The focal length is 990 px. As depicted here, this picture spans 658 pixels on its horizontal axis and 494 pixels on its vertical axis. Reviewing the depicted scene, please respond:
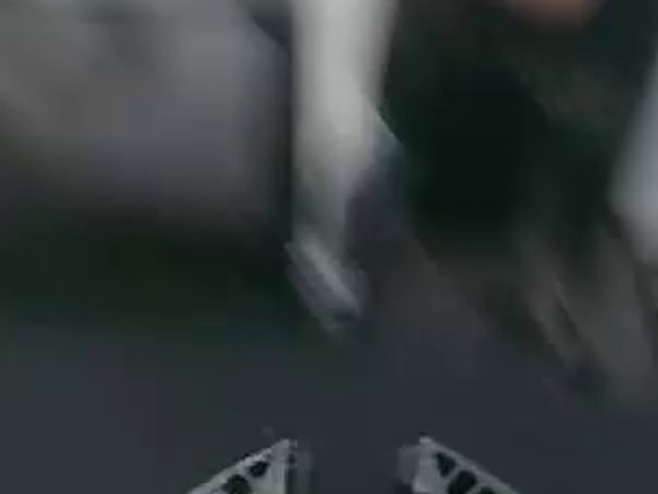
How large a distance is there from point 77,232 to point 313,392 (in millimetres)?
175

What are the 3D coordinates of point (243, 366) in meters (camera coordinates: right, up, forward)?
(-0.042, -0.058, 0.485)

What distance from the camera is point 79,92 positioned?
1.913 feet

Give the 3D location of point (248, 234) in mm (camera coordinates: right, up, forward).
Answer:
(-46, 7, 569)

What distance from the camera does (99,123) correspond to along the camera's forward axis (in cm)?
59.1

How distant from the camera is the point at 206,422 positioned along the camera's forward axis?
0.453 m

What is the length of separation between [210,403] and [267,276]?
98 millimetres

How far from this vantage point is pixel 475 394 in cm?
47.7

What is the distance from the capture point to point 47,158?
0.602 m

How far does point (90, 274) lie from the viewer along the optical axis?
0.532 metres

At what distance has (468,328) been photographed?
524 mm

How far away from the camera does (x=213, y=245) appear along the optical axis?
55.8 cm

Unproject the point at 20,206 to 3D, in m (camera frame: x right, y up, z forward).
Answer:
(-0.174, 0.022, 0.576)

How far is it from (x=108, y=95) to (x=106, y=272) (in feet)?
0.364

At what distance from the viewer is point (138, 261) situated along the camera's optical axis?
21.37 inches
